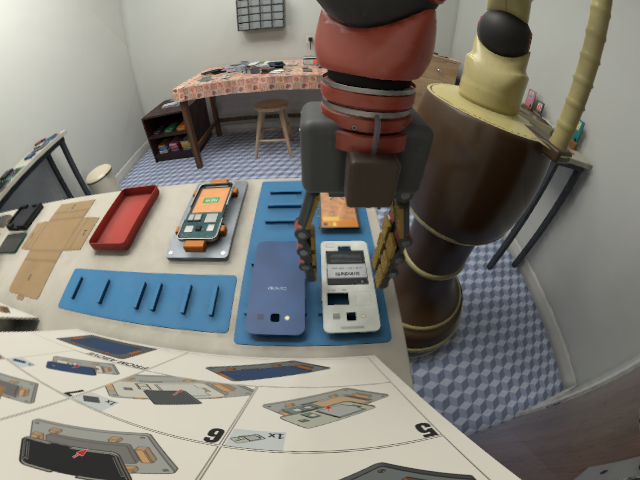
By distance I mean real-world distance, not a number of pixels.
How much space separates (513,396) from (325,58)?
1.474 m

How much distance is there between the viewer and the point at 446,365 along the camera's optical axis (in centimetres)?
101.9

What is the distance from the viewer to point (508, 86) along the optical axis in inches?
14.85

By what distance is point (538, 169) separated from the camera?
42.3 cm

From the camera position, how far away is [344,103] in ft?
0.454

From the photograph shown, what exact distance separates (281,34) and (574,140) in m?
2.342

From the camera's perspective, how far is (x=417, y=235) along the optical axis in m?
0.799

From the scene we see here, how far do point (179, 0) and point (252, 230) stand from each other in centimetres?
265.8

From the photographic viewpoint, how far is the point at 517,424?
0.582 metres

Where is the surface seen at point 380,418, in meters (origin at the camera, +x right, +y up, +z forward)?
(0.032, -0.096, 0.115)

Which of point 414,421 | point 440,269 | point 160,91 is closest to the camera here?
point 414,421

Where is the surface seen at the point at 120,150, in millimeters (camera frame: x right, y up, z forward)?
(-1947, 873, 1933)

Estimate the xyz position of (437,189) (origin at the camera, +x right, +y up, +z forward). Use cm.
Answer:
(27.0, 11.6, 55.3)

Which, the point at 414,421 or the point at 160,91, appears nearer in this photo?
the point at 414,421

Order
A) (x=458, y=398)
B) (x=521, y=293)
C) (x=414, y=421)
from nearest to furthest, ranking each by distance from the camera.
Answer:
(x=414, y=421), (x=458, y=398), (x=521, y=293)

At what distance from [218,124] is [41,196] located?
1827 millimetres

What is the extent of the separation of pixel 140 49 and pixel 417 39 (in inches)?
119.27

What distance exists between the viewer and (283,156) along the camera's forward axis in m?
2.172

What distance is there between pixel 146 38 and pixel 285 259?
2.889 meters

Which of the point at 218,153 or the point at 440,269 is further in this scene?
the point at 218,153

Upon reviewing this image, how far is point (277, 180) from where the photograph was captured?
0.487m

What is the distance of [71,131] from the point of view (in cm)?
124.7

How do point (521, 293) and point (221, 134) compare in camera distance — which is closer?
point (521, 293)
